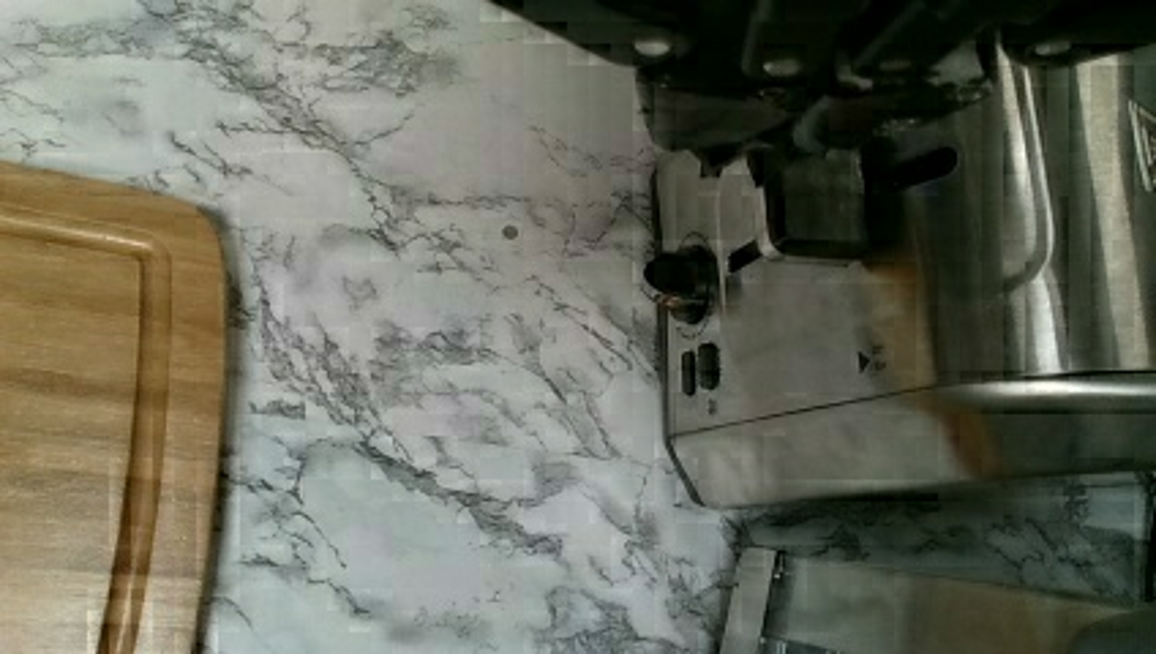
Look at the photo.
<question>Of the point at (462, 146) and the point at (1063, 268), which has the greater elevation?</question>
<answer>The point at (1063, 268).</answer>
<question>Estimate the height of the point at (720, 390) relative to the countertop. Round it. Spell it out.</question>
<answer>Three inches.</answer>
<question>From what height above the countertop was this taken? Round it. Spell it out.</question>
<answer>Thirteen inches.</answer>
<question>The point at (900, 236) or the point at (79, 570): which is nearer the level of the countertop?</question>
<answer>The point at (79, 570).</answer>
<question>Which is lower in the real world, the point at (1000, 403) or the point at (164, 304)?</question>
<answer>The point at (164, 304).</answer>
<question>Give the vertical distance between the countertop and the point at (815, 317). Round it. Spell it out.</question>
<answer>Five inches.</answer>
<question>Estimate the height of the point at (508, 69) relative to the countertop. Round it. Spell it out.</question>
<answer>Zero inches.</answer>
